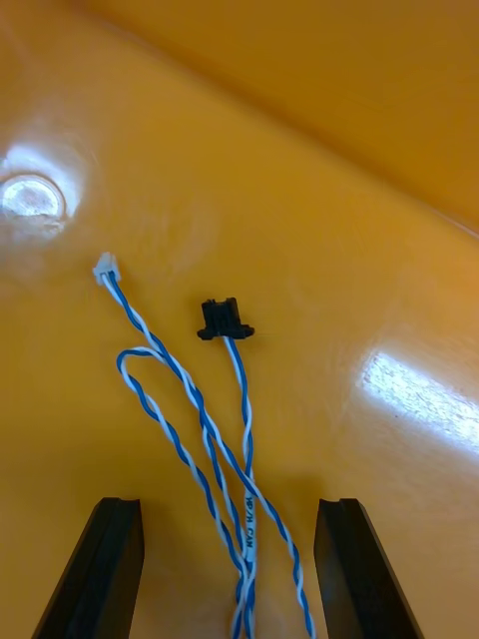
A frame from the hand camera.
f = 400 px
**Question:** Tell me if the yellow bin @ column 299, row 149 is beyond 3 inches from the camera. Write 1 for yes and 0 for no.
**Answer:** 1

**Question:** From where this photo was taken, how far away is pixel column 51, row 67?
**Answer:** 4.2 inches

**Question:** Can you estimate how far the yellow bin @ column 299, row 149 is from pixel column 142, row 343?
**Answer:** 2.7 inches

